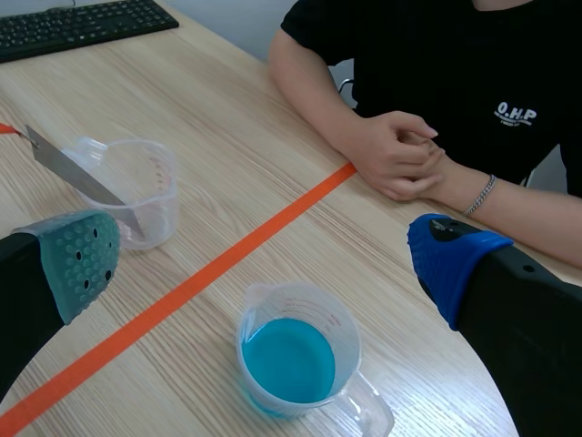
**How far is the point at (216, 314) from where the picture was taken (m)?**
0.351

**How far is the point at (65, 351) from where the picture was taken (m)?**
0.307

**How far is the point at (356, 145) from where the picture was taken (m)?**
0.494

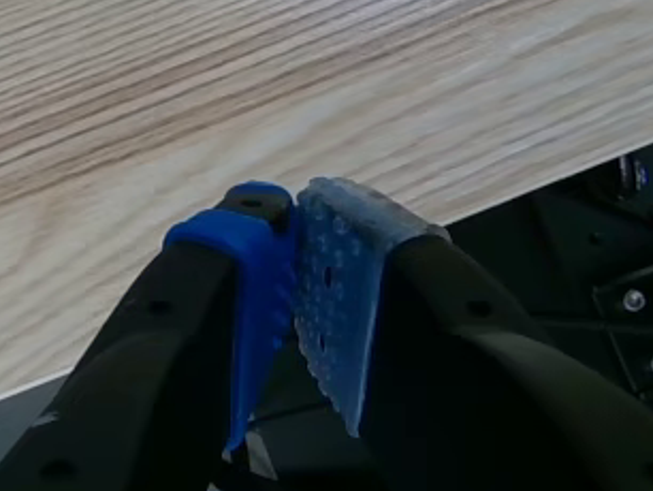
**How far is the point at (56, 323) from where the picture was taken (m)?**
0.168

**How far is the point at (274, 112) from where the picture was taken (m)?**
0.174

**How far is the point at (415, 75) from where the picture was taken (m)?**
0.177

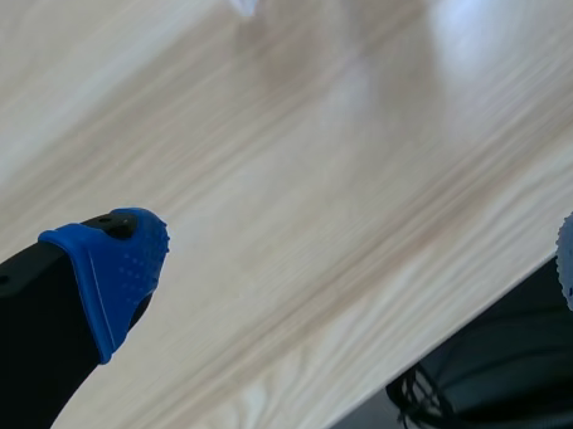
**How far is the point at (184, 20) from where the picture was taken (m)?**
0.266

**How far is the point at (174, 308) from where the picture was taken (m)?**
0.247

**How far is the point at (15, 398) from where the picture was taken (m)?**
0.075

